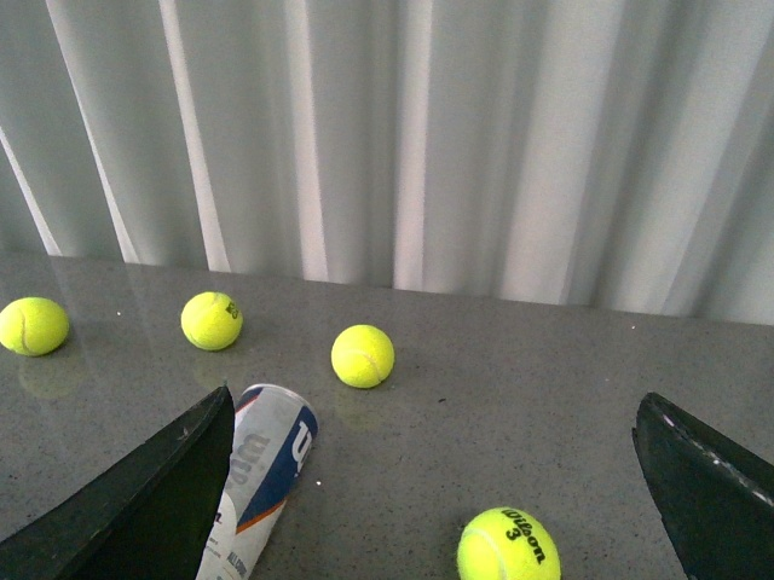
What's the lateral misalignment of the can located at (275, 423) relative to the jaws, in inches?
3.9in left
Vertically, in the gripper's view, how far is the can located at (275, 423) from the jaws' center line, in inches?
8.4in down
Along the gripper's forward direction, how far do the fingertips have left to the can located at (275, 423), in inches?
8.2in
